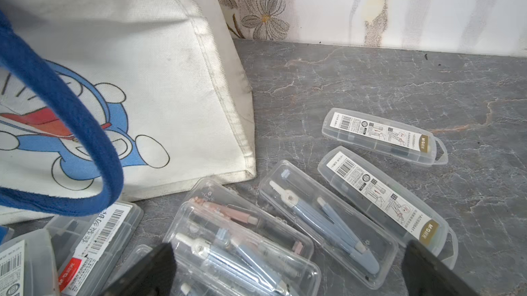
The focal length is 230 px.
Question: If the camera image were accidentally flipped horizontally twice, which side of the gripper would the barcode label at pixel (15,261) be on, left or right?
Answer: left

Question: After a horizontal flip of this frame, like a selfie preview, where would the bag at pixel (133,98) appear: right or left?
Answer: right

